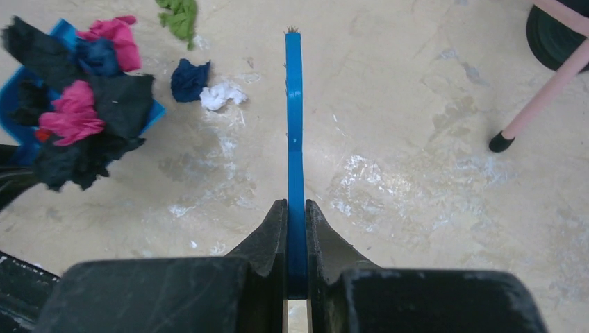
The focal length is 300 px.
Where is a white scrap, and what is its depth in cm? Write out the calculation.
Location: (215, 95)
Edge pixels: (201, 101), (240, 90)
Size in the image = √((240 − 201)² + (101 − 90)²) = 41 px
Actual size ≈ 4.9 cm
Distance from the camera = focal length × actual size ÷ size in the image = 300 × 4.9 ÷ 41 = 35.9 cm
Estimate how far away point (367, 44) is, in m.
0.370
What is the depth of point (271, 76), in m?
0.372
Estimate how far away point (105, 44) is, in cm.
25.7
